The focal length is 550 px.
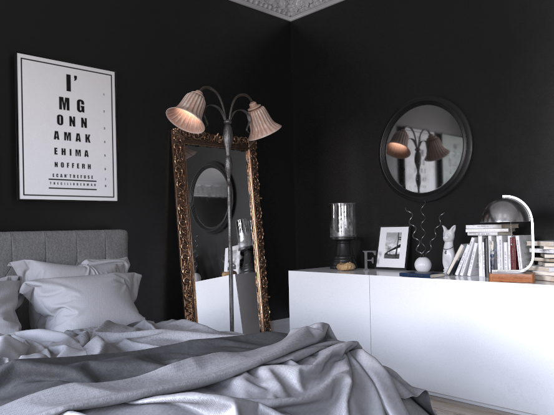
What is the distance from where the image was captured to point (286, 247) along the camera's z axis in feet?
19.3

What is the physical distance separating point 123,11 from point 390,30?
7.77 ft

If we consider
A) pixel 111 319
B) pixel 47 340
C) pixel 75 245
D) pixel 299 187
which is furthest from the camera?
pixel 299 187

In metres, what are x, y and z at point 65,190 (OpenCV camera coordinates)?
(-1.60, -0.12, 4.20)

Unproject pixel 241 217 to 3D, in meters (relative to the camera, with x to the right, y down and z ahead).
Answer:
(-0.35, 0.09, 5.34)

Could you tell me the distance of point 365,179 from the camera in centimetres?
532

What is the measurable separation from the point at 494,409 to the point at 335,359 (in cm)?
188

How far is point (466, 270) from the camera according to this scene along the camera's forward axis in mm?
4223

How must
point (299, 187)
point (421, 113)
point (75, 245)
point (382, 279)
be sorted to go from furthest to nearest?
point (299, 187) > point (421, 113) > point (382, 279) > point (75, 245)

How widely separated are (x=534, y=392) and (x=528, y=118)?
2019mm

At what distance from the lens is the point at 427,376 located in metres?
4.07

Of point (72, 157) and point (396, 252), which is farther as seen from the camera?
point (396, 252)

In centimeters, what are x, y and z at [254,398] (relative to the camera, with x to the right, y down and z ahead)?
(-8, 71, 203)

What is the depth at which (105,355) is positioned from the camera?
2.34m

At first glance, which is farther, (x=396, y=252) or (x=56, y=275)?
(x=396, y=252)

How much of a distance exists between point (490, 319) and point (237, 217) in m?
2.50

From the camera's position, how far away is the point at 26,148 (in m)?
4.01

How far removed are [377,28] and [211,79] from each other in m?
1.63

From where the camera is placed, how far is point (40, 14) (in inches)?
165

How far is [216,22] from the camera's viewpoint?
535 cm

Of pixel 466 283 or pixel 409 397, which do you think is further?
pixel 466 283

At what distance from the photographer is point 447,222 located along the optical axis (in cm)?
469

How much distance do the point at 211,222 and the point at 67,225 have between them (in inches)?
51.2
